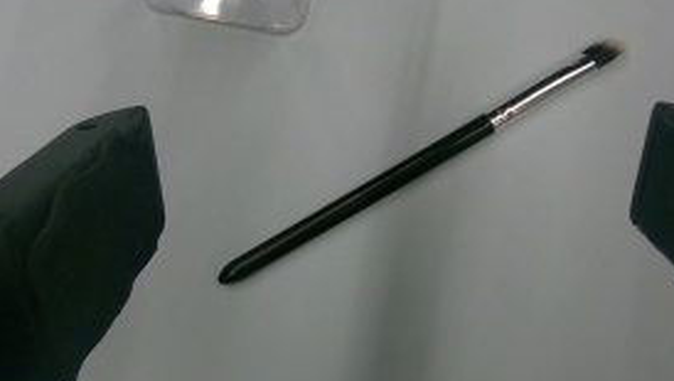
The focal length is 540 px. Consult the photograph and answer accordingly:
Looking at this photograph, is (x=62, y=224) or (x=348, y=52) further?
(x=348, y=52)

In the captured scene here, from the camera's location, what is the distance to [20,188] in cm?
7.0

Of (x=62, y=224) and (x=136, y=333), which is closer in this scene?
(x=62, y=224)

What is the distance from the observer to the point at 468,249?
0.584 feet

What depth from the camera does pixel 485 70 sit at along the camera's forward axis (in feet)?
0.59

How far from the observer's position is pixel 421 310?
0.18 meters

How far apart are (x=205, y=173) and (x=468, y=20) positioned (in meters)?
0.11

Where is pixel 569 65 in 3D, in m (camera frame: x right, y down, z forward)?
(0.080, -0.043, 0.178)

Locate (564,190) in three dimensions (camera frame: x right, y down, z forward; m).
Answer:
(0.076, 0.000, 0.176)

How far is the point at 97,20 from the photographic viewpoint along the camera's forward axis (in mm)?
195

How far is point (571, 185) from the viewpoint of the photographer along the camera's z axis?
6.94 inches

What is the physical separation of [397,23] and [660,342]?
0.450 feet

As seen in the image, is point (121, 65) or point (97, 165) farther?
point (121, 65)

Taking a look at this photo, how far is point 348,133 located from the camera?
0.18 meters

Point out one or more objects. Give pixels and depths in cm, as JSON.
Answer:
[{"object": "brush", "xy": [416, 163], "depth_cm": 17.8}]

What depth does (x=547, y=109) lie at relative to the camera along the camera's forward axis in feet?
0.59

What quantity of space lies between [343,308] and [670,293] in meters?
0.11
